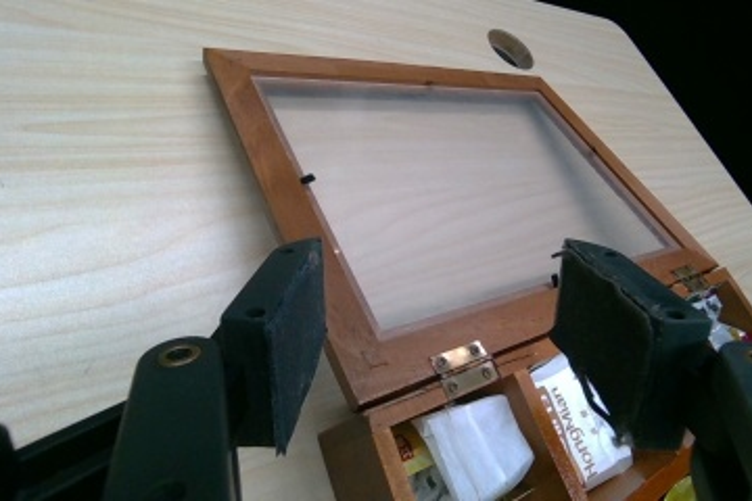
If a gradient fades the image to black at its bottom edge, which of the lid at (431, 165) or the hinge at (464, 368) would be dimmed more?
the hinge
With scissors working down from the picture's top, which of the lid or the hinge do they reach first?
the lid
